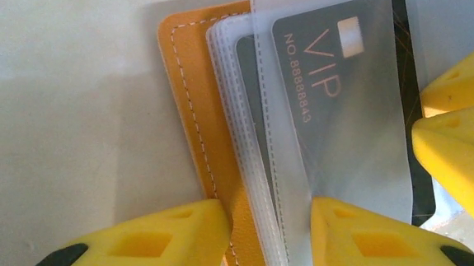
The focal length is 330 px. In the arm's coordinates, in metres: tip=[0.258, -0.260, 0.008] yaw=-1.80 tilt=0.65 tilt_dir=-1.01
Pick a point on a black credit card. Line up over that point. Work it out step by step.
Black credit card: pixel (317, 42)
Where the gripper would land: (261, 212)
Gap right in the image ≈ 0.011 m
Gap up in the image ≈ 0.048 m
Image right, in the arm's axes = (cos(yaw), sin(yaw)) = (cos(-1.80), sin(-1.80)) = (-0.227, -0.974)
Image up, in the arm's axes = (-sin(yaw), cos(yaw)) = (0.974, -0.227)
Move = gap right * image right + gap up * image up = 0.011 * (-0.227, -0.974) + 0.048 * (0.974, -0.227) = (0.044, -0.022) m
Goal = tip + move = (0.258, -0.260) + (0.044, -0.022) = (0.302, -0.282) m
Distance to move = sqrt(0.044^2 + (-0.022)^2) = 0.049 m
Lined up before the move (within 0.02 m)? 0.049 >= 0.02, so no
